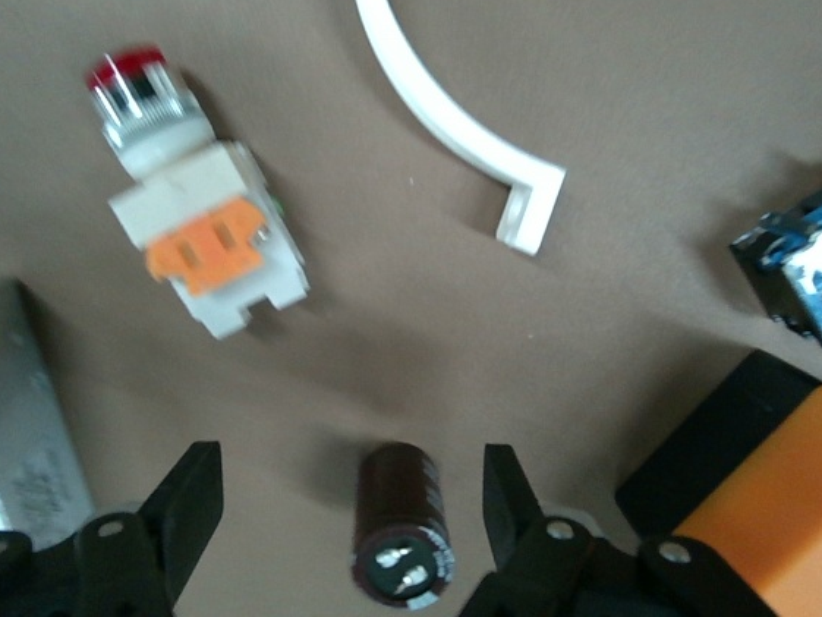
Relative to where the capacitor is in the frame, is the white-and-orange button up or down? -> up
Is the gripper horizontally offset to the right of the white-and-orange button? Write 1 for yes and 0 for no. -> 1
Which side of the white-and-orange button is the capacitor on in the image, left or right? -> right
